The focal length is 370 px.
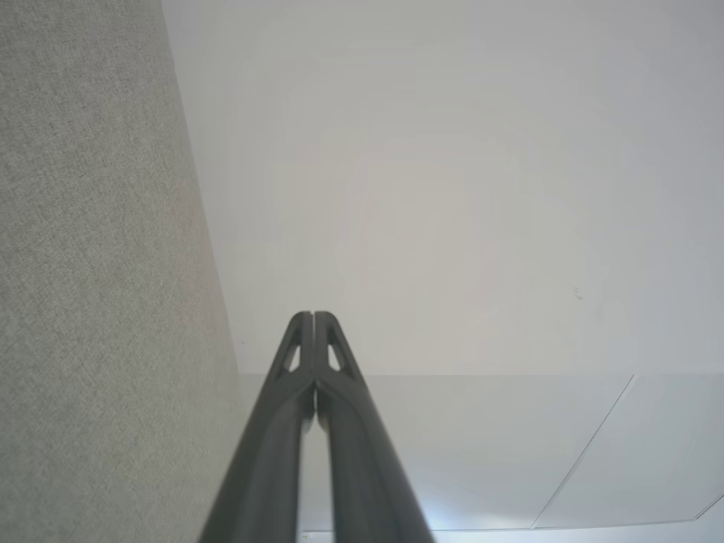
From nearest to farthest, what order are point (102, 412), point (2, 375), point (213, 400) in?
point (2, 375), point (102, 412), point (213, 400)

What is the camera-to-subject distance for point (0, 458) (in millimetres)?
128

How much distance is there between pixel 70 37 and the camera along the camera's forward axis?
164 millimetres

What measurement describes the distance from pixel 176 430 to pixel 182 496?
57 millimetres

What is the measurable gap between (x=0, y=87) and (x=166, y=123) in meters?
0.155

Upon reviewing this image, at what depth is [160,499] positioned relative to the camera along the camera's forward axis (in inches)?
9.78

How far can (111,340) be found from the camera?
0.194 m

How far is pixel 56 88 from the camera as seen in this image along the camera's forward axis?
15.5 centimetres

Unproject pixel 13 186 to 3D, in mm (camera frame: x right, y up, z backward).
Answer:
(-145, 35, -133)

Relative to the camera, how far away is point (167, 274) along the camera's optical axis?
26.6 centimetres

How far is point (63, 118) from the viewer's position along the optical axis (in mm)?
160

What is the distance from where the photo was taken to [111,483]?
0.195m

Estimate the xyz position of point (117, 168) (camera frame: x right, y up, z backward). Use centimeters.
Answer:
(-14.7, 6.2, -20.2)

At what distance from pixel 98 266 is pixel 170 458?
0.544ft

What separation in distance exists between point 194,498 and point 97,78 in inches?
13.16

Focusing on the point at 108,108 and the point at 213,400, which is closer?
the point at 108,108

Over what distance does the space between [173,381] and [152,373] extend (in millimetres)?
35

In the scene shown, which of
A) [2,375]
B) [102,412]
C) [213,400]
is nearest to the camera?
[2,375]

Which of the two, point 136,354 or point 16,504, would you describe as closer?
point 16,504

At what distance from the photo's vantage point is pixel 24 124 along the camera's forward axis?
13.7 cm

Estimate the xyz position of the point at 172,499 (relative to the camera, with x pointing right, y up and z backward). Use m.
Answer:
(-0.145, -0.176, -0.267)

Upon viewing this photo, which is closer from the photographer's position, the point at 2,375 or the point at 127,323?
the point at 2,375

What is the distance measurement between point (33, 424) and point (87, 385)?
0.109ft
